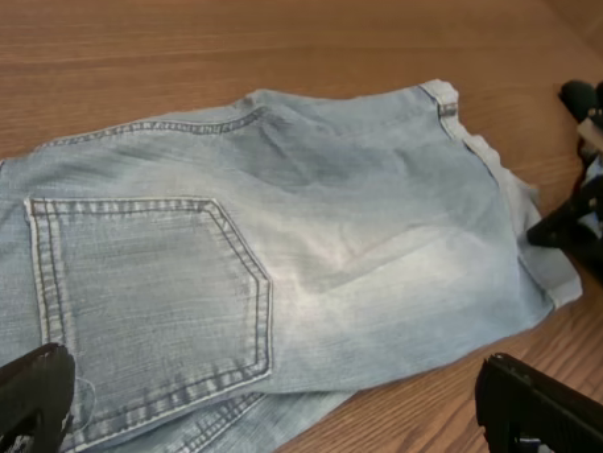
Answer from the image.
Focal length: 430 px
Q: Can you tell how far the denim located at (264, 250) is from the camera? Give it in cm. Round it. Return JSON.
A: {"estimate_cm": 28}
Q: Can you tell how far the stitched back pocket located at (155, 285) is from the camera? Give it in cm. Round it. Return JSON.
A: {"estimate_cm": 24}
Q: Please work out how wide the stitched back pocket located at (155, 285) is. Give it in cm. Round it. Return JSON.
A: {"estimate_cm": 13}
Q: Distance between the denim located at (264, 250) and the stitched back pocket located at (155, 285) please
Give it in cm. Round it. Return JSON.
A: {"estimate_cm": 8}
